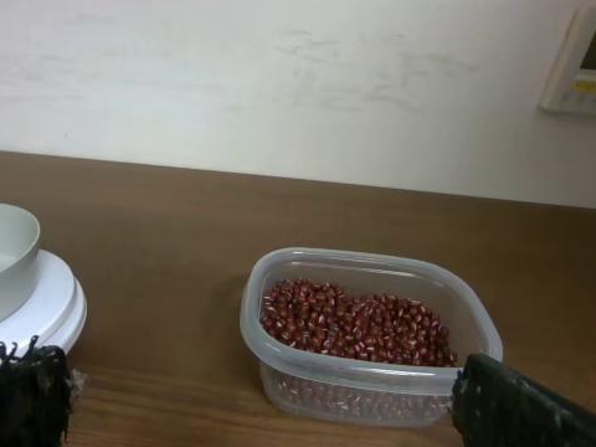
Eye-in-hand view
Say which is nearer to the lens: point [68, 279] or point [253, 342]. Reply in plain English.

Pretty sure it's point [253, 342].

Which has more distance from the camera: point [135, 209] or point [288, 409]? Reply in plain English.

Point [135, 209] is deeper.

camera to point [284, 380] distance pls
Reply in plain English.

Its depth is about 24.7 cm.

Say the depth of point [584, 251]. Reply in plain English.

52.8 cm, roughly.

